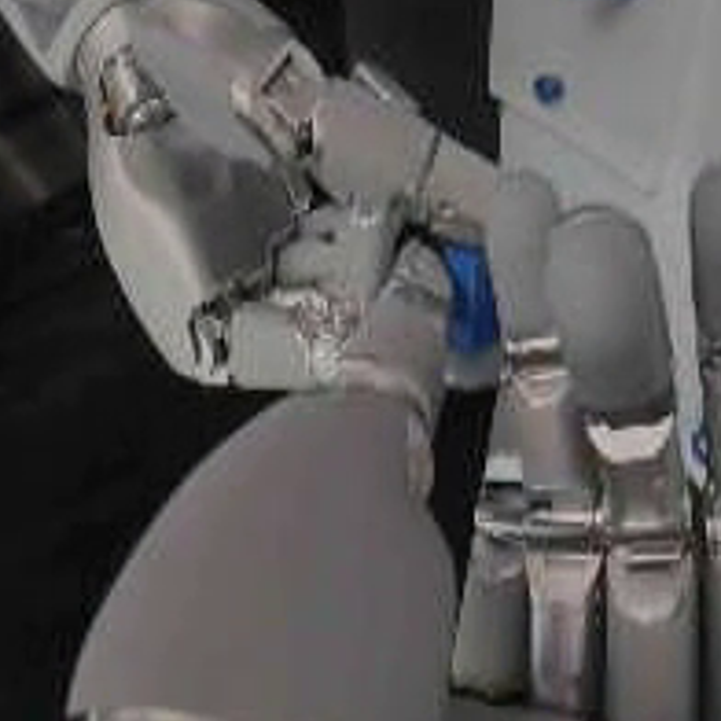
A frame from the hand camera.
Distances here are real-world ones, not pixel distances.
A straight line from the point at (531, 38) to the point at (49, 689) would be 82.5 centimeters long.
A straight line from the point at (53, 421) to the point at (700, 119) would be 110.9 centimeters long.
A straight line from the point at (663, 152) to the point at (68, 531) would be 91.3 centimeters long.
From the viewpoint of this photo, the point at (49, 689) is 58.6 centimeters away.
In the depth comparison of the point at (68, 531) and the point at (428, 42), the closer one is the point at (428, 42).
